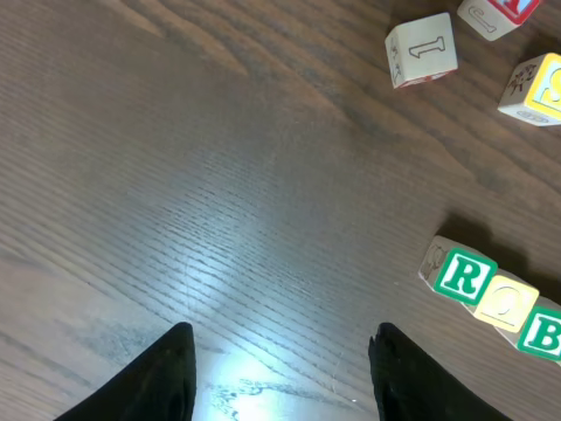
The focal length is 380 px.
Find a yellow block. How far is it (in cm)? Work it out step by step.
Pixel: (508, 298)
Edge pixels: (495, 325), (517, 281)
Span in pixels = sqrt((517 - 495)**2 + (325 - 281)**2) = 49 px
Real span ~ 3.0 cm
Distance from the camera = focal length * real span / span in pixels = 380 * 3.0 / 49 = 23.3 cm
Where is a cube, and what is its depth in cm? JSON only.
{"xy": [551, 83], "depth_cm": 20.3}
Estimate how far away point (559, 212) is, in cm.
24.3
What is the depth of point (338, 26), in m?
0.234
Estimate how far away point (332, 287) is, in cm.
26.2
